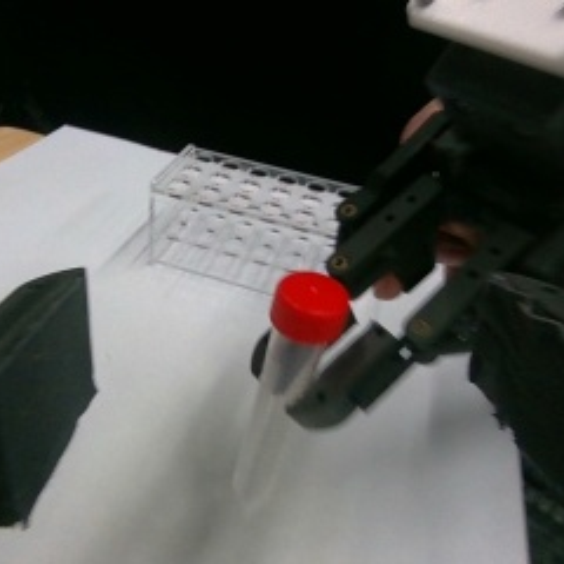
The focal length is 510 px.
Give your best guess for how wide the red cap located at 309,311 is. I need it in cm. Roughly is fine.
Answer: 2 cm
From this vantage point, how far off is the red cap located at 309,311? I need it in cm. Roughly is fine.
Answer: 14 cm
